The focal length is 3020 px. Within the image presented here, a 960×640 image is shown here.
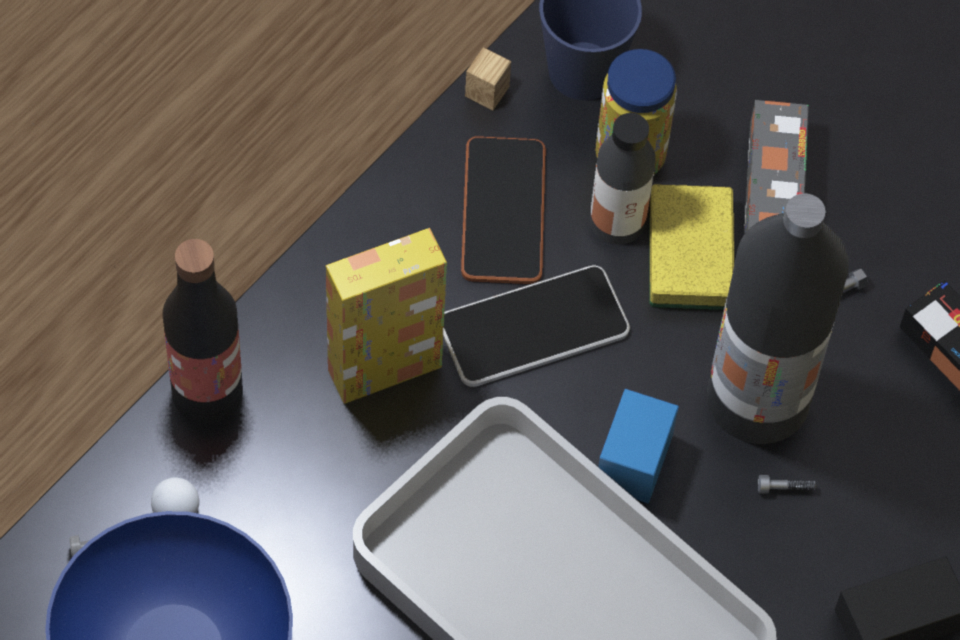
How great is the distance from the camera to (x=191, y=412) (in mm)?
2523

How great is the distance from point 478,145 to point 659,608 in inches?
18.21

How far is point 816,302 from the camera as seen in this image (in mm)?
2341

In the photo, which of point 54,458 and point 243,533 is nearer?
point 243,533

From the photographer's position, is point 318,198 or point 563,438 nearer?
point 563,438

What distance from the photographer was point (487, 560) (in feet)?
8.14

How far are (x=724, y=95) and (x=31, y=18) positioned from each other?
125.7 cm

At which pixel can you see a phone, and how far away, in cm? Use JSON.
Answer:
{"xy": [503, 210], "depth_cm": 263.7}

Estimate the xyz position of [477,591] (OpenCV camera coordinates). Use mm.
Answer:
(-2, 222, 2468)

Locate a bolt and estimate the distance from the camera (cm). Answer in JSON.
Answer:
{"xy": [782, 484], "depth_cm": 251.5}

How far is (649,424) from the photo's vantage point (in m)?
2.49

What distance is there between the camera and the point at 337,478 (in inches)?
99.07

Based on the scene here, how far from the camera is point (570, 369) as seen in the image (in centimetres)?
257.3

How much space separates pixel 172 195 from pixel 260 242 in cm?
12.3

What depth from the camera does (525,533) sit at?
2.50 metres

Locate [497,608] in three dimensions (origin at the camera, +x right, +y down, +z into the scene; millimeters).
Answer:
(14, 235, 2462)

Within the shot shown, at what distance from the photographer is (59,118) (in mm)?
3626

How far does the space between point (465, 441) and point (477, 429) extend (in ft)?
0.05

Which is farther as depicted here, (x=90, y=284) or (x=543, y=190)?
(x=90, y=284)
